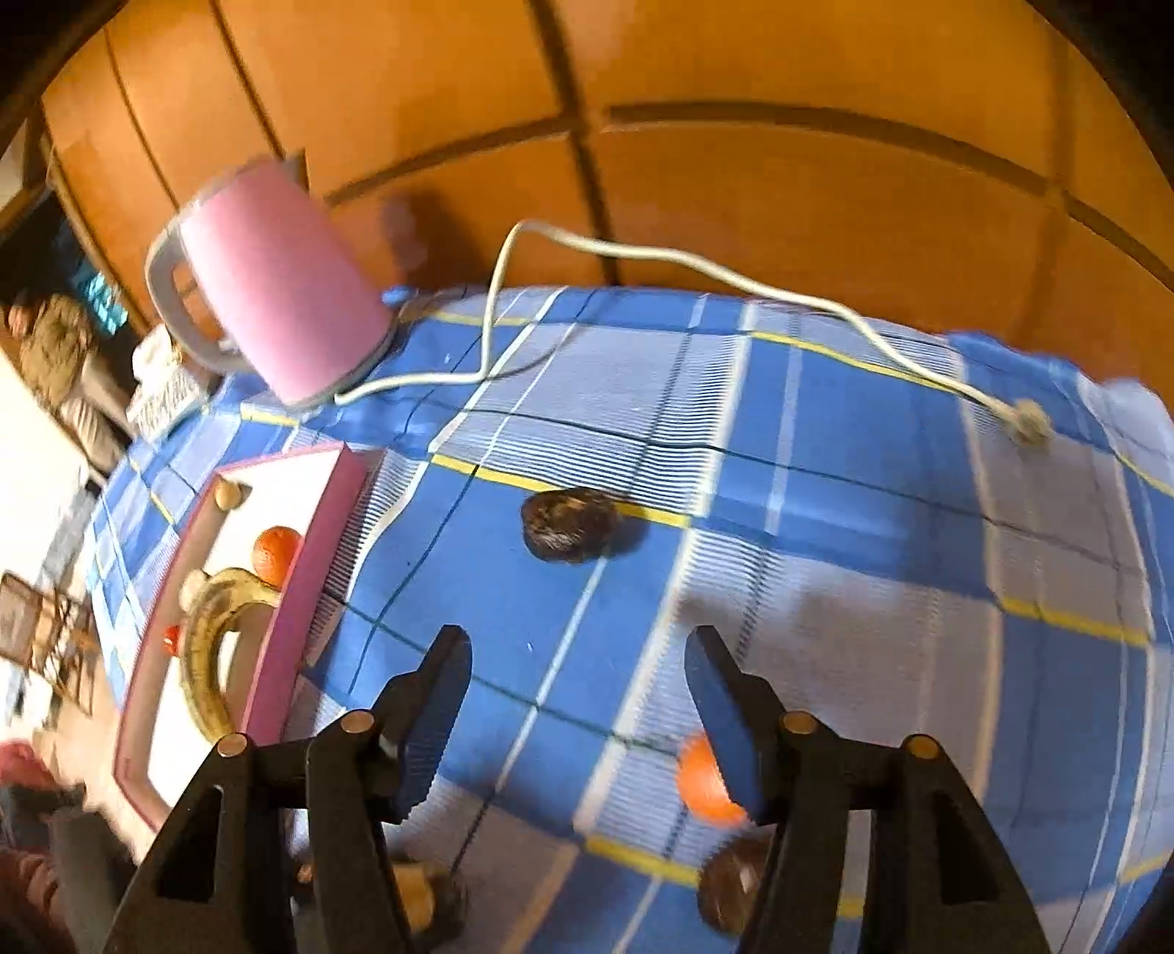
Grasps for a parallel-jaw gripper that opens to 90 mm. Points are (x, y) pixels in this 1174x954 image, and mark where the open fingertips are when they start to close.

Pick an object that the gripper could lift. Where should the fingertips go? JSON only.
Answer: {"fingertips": [[508, 545], [641, 522]]}

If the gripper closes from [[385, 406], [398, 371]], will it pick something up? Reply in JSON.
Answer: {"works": true}

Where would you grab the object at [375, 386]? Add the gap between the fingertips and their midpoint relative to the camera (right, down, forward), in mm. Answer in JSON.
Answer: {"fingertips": [[383, 407], [400, 371]], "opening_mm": 46, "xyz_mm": [-154, -103, 344]}

